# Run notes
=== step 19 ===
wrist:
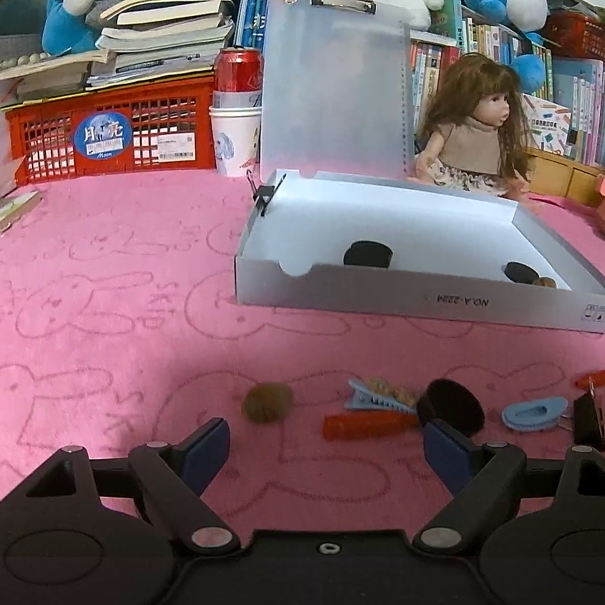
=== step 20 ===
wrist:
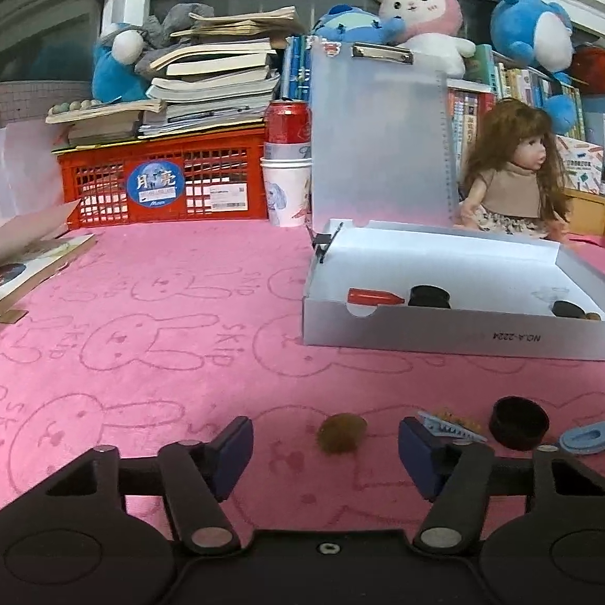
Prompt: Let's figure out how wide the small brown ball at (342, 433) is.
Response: For the small brown ball at (342, 433), the width is 1 inch.

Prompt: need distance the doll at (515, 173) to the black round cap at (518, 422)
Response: The doll at (515, 173) and the black round cap at (518, 422) are 19 inches apart.

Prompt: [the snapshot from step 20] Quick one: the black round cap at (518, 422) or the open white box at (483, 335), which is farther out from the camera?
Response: Of the open white box at (483, 335) and the black round cap at (518, 422), the one with the larger depth is the open white box.

